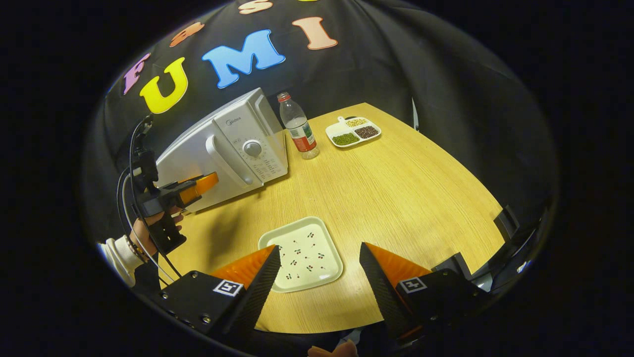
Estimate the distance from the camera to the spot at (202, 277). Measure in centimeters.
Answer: 6.2
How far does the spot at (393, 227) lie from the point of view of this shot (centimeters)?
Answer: 24.6
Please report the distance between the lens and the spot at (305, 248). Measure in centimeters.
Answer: 27.3
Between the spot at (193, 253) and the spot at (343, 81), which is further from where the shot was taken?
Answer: spot at (343, 81)
